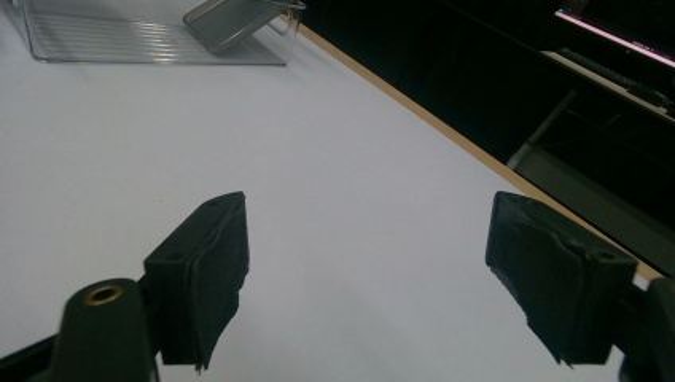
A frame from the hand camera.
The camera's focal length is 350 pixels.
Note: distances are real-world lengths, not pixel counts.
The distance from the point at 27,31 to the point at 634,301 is 36.9 centimeters.
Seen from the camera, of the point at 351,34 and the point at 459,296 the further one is the point at 351,34.
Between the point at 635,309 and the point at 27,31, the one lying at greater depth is the point at 27,31.
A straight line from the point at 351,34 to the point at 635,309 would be 160.3 centimeters long.
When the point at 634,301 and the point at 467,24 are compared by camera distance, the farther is the point at 467,24.
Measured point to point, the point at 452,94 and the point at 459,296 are 153.6 centimeters apart.
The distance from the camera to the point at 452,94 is 160.7 centimeters.
